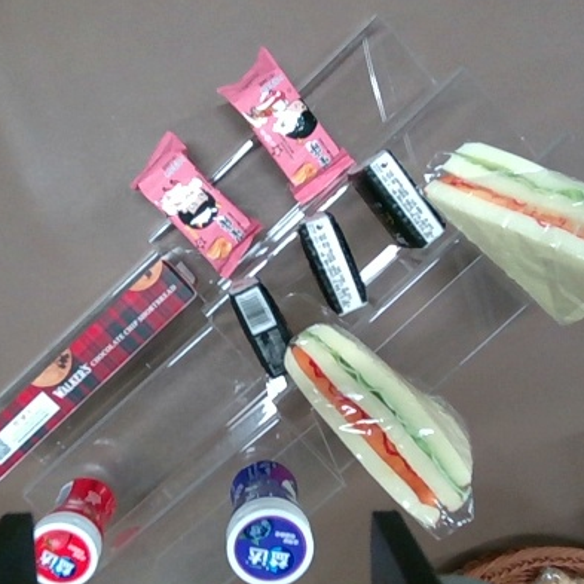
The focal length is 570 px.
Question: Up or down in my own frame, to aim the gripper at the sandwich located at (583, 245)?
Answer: You'd move up.

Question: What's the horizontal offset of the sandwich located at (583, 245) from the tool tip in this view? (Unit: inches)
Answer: I'd say 8.0 in right.

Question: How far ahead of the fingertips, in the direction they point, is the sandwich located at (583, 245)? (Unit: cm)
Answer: Approx. 18.2 cm.

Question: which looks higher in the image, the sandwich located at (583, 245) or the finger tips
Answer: The sandwich located at (583, 245) is higher in the image.

